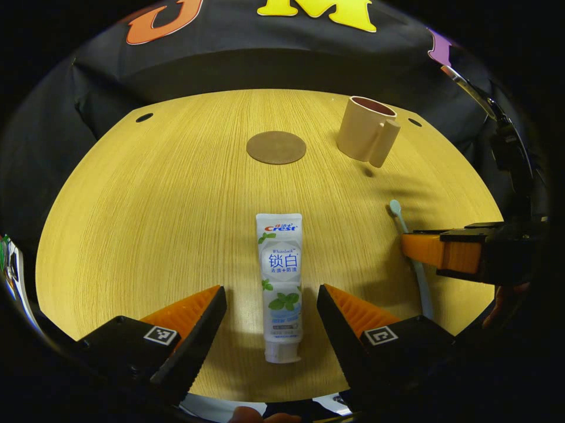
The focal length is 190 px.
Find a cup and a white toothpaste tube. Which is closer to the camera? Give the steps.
Cup: pixel (362, 131), depth ≈ 22.6 cm
White toothpaste tube: pixel (279, 275), depth ≈ 13.7 cm
Compare the depths: 13.7 < 22.6
Closer to the camera: white toothpaste tube
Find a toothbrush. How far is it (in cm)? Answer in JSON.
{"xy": [396, 207], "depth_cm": 21.0}
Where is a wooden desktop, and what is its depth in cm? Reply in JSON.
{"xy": [135, 223], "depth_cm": 18.5}
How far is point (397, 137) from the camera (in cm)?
33.1
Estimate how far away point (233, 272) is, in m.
0.166
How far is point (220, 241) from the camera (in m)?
0.183
